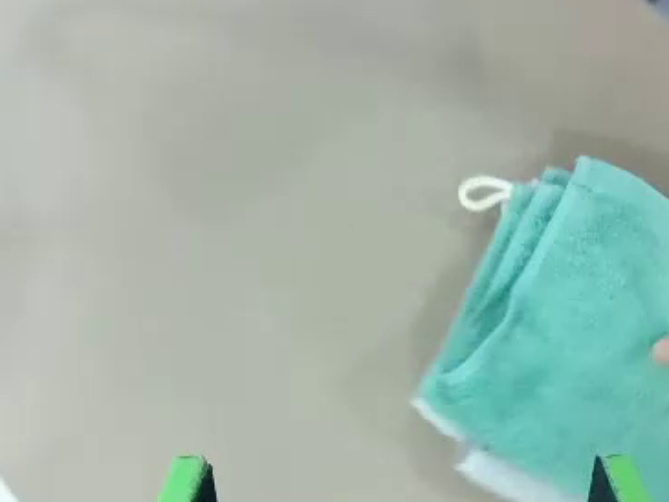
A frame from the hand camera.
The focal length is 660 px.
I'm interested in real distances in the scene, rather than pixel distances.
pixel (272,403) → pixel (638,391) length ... 8.9 inches.
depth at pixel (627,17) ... 17.1 inches.
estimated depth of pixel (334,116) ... 17.7 inches.
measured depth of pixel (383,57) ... 17.8 inches.
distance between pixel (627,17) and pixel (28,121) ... 18.3 inches.
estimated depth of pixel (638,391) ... 12.4 inches.
